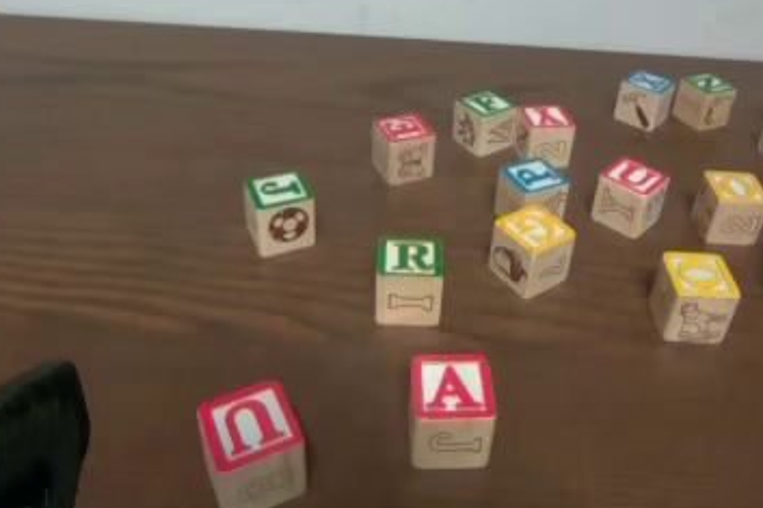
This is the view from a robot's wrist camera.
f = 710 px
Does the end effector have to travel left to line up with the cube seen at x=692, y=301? Nope.
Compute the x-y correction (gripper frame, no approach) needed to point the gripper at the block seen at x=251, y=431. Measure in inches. 2.4 in to the left; 4.8 in down.
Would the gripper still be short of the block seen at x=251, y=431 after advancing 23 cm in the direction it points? Nope.
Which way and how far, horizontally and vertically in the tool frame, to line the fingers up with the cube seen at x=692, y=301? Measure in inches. 4.7 in to the right; 5.0 in down.
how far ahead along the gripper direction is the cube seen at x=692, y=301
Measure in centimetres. Around 18.3 cm.
